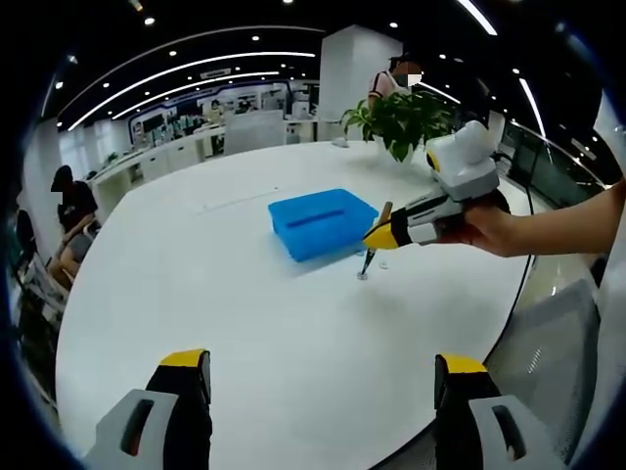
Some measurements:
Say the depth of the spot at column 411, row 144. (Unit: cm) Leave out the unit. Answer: 58.1
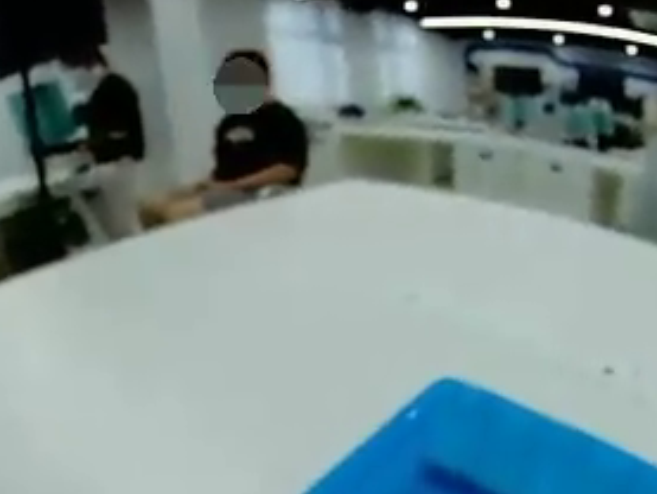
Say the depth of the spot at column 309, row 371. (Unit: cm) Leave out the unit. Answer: 35.8
